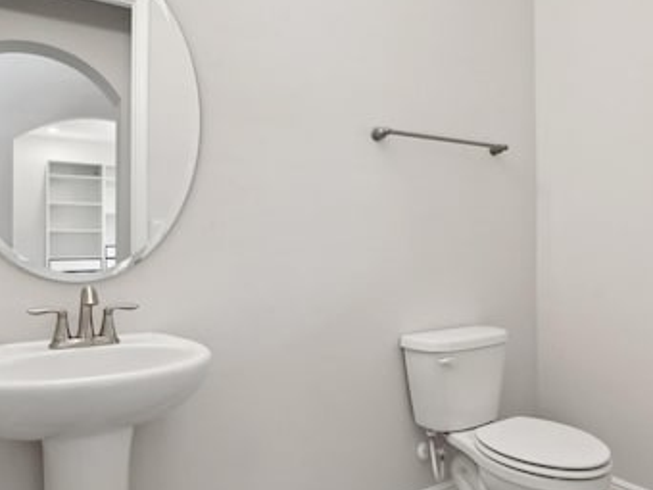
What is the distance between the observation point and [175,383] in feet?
4.03

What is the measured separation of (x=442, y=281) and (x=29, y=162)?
1.31 m

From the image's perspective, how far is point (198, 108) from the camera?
1.64 meters

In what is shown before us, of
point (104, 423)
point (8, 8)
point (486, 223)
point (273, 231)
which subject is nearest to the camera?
point (104, 423)

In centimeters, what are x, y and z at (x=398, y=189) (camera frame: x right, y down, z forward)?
(26, -19, 198)

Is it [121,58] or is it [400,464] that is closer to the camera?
[121,58]

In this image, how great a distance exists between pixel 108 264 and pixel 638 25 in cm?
188

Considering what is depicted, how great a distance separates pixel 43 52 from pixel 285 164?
66 centimetres

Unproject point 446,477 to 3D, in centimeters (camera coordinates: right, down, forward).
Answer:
(45, 85, 206)

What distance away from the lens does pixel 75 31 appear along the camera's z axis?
1557mm

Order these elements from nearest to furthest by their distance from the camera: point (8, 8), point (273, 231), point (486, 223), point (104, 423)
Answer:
point (104, 423) → point (8, 8) → point (273, 231) → point (486, 223)

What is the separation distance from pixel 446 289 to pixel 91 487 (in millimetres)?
1264

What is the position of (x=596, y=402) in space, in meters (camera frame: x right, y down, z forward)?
(1.04, 0.61, 2.07)

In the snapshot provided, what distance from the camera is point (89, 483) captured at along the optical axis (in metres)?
1.31

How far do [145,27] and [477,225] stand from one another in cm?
129

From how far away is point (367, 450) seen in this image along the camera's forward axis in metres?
1.93

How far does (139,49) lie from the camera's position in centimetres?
160

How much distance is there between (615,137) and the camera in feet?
6.50

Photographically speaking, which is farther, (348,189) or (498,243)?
(498,243)

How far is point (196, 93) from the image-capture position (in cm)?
164

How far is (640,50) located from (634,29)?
0.27ft

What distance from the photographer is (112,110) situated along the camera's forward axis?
1.59m

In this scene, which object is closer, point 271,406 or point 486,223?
point 271,406
